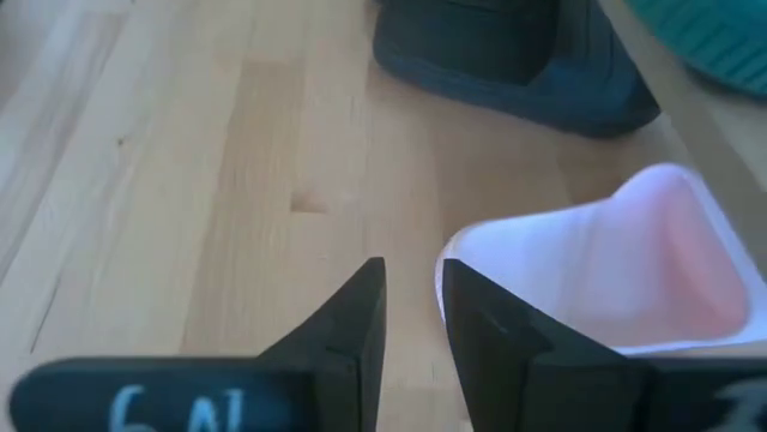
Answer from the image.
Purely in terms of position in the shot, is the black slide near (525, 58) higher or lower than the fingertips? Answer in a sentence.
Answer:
The black slide near (525, 58) is higher in the shot.
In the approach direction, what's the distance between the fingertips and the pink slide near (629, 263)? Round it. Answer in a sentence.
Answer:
Measured along the approach axis, the fingertips are short of the pink slide near (629, 263) by 11 cm.
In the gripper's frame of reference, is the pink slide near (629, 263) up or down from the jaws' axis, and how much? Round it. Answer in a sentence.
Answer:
The up/down move of the end effector in its own frame that lines it up with the pink slide near (629, 263) is 5 cm down.
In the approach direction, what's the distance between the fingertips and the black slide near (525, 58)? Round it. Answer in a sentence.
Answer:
Measured along the approach axis, the fingertips are short of the black slide near (525, 58) by 22 cm.
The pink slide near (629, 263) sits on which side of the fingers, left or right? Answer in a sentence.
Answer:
The pink slide near (629, 263) is positioned to the gripper's right.
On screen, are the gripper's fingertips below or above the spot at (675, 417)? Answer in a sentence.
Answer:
In the photo, the gripper's fingertips are above the spot at (675, 417).
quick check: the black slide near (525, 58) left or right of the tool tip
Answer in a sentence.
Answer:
The lateral correction needed for the black slide near (525, 58) is to the right.
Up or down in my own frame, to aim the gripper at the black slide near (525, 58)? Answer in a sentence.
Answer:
For pointing at the black slide near (525, 58), the required vertical shift in the gripper's own frame is up.
